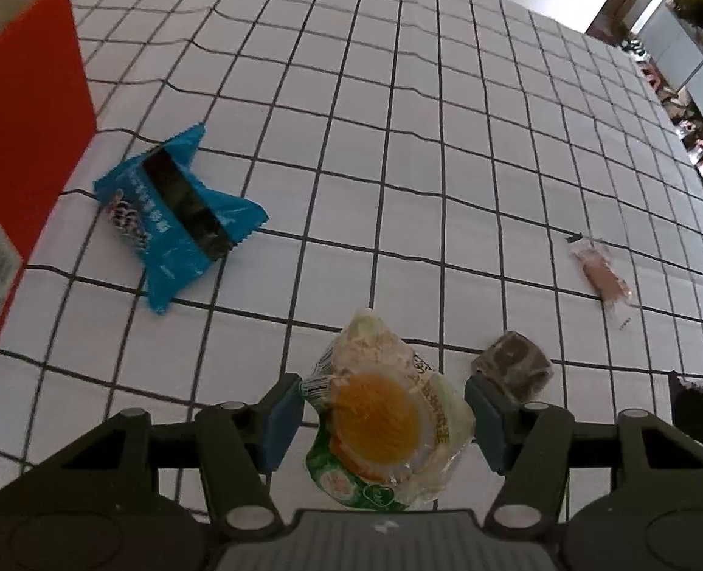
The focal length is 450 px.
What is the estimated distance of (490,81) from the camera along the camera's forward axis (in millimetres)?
336

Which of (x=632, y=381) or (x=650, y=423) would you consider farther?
(x=632, y=381)

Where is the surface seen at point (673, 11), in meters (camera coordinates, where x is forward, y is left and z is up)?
(1.814, -1.883, 1.632)

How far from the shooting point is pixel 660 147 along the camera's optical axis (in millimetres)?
367

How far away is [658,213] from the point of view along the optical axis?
31.7 centimetres

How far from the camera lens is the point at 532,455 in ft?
0.243

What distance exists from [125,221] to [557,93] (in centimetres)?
36.2

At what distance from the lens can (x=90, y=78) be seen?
25.2 cm

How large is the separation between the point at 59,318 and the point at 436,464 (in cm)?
18.1

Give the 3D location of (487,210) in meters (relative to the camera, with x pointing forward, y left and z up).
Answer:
(0.270, -0.084, 0.046)

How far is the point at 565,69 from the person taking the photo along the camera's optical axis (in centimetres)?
38.0

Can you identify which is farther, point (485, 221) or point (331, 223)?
point (485, 221)

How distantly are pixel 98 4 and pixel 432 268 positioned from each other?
351 mm

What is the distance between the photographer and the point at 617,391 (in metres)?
0.234

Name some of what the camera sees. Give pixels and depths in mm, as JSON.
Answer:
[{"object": "small brown wrapped snack", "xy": [514, 363], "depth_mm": 201}, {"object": "thin pink wrapped snack", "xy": [601, 273], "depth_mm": 259}, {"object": "blue snack packet", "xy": [176, 212], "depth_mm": 186}]

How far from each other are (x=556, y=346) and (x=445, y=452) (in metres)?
0.144

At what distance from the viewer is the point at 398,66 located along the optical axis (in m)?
0.316

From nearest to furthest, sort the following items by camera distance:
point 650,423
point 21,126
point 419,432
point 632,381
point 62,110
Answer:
1. point 650,423
2. point 419,432
3. point 21,126
4. point 62,110
5. point 632,381
